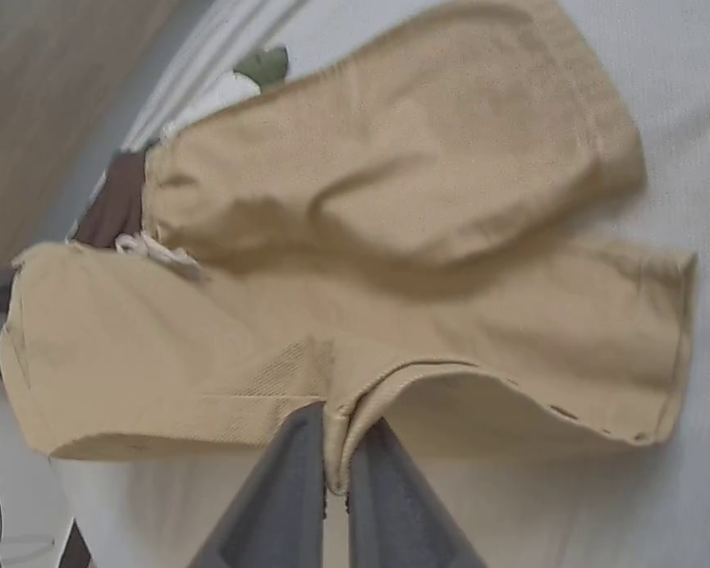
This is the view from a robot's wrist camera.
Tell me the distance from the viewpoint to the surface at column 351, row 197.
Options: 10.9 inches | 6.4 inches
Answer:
10.9 inches
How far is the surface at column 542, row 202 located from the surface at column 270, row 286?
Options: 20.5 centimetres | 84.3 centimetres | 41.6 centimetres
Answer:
20.5 centimetres
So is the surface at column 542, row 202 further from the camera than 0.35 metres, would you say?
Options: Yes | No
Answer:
No
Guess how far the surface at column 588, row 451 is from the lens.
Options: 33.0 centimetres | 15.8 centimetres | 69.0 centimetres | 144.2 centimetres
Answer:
15.8 centimetres
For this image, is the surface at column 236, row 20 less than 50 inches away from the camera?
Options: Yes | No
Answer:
Yes
